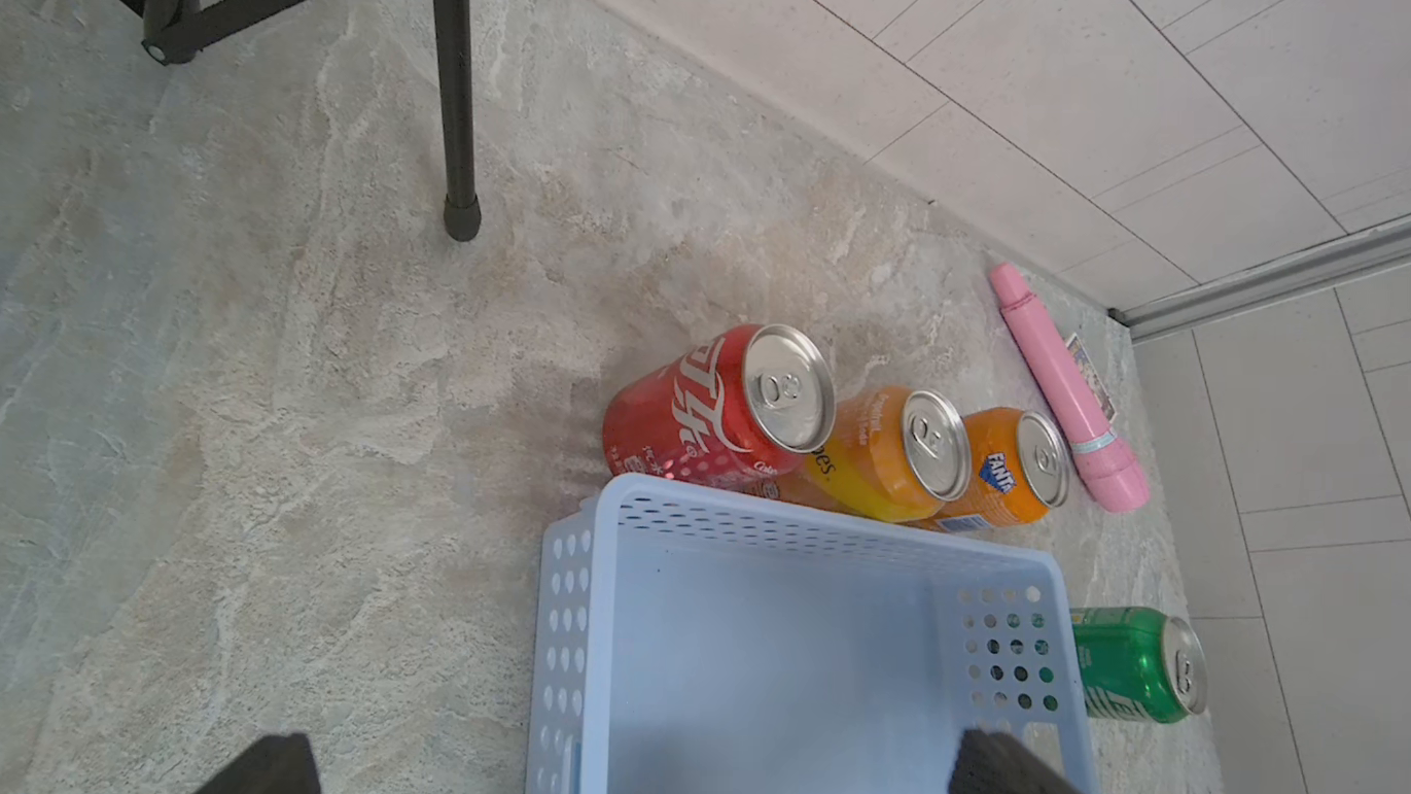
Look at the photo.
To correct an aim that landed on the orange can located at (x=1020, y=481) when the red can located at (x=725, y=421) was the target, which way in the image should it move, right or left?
left
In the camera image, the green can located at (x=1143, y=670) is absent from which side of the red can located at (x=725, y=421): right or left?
left
